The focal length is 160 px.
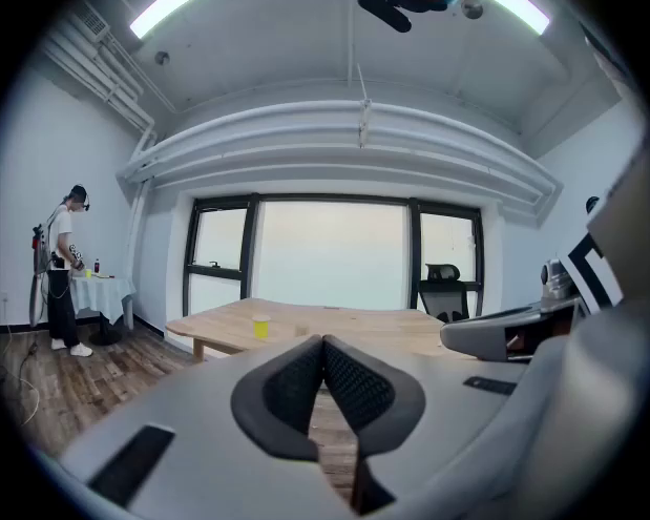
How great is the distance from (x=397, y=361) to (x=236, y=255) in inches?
70.06

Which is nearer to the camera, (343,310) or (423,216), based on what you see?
(343,310)

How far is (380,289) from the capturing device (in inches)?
56.17

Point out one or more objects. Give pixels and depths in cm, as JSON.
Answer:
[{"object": "cup", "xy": [260, 327], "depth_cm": 56.9}]

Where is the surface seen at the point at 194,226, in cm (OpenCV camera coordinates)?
(-157.3, -39.0, 156.5)

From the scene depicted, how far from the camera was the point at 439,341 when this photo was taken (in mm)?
530

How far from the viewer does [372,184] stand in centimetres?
120.7

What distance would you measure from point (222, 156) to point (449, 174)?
2056 millimetres

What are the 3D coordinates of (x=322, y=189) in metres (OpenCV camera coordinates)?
(-0.019, -0.648, 1.372)

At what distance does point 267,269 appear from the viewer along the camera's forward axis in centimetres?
153.3

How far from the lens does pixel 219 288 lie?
1.527m

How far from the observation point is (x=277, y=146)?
1.053 metres

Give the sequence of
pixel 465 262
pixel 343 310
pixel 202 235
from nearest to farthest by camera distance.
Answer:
pixel 343 310 → pixel 465 262 → pixel 202 235

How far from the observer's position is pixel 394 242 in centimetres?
144.2

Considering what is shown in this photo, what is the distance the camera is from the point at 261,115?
74.1 centimetres

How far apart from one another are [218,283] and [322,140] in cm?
170.1

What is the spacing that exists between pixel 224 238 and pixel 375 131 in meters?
1.759

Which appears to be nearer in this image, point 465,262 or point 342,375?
point 342,375
